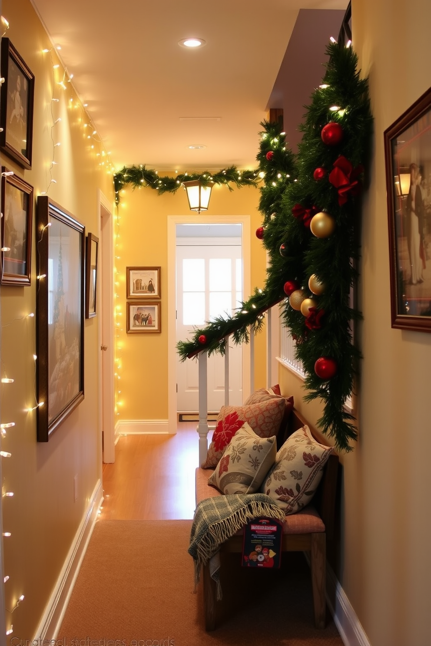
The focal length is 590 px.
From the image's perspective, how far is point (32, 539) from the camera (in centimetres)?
223

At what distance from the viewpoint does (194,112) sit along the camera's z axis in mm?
4035

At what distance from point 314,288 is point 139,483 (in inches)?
118

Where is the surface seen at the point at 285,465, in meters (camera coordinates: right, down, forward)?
(0.30, 0.61, 2.53)

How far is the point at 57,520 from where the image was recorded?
8.81 feet

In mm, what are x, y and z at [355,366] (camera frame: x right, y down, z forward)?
(500, 156, 2127)

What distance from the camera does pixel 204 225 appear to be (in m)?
6.88

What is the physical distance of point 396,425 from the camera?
1.71 metres

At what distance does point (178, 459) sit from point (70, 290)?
262 centimetres

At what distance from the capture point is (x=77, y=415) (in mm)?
3326

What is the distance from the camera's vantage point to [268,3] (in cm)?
253

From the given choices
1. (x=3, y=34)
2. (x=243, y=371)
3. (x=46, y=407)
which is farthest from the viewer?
(x=243, y=371)

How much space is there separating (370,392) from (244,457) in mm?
866

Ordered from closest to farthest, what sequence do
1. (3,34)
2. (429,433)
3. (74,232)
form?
(429,433)
(3,34)
(74,232)

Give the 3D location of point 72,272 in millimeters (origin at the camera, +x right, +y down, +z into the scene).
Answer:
(-742, -261, 3092)

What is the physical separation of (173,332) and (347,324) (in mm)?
4086

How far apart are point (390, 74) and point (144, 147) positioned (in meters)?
3.52

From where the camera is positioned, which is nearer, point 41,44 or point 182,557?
point 41,44

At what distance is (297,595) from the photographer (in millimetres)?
2754

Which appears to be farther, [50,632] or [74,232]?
[74,232]

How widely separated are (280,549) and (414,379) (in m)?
1.17

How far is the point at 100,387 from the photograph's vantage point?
4.28 m

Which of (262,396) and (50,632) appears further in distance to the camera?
(262,396)
